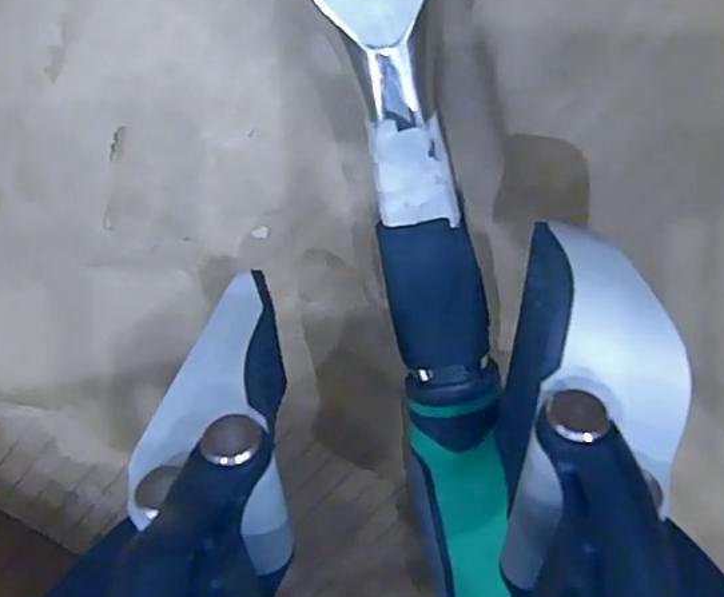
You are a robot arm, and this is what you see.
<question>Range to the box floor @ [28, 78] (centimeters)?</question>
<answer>About 14.0 cm</answer>
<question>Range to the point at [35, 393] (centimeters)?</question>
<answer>About 16.7 cm</answer>
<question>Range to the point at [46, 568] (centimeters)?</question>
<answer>About 18.2 cm</answer>
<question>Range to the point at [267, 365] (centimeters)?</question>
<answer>About 10.9 cm</answer>
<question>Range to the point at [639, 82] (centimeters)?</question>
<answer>About 13.0 cm</answer>
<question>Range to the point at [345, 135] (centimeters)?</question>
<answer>About 14.1 cm</answer>
